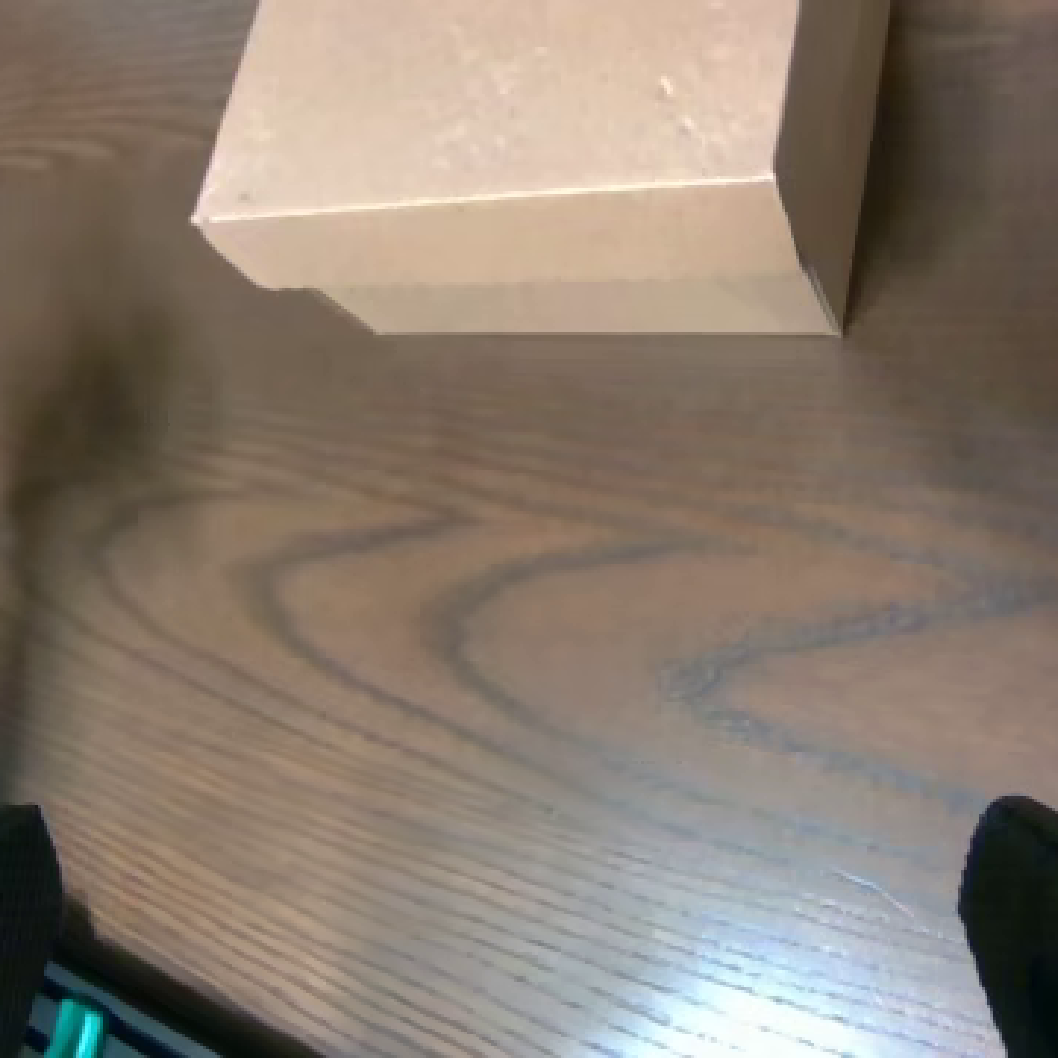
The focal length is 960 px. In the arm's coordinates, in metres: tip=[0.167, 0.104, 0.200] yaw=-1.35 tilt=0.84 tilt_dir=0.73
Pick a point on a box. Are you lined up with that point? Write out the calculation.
Box: at (509, 166)
Where the gripper would land if lowered vertically: (857, 827)
Gap right in the picture ~ -0.058 m
Gap up in the picture ~ 0.172 m
Picture right, in the arm's axes = (cos(yaw), sin(yaw)) = (cos(-1.35), sin(-1.35)) = (0.219, -0.976)
Picture up, in the arm's axes = (-sin(yaw), cos(yaw)) = (0.976, 0.219)
Move = gap right * picture right + gap up * picture up = -0.058 * (0.219, -0.976) + 0.172 * (0.976, 0.219) = (0.155, 0.094) m
Target = tip + move = (0.167, 0.104) + (0.155, 0.094) = (0.322, 0.198) m
Distance to move = sqrt(0.155**2 + 0.094**2) = 0.181 m
Lined up (within 0.02 m)? 0.181 >= 0.02, so no
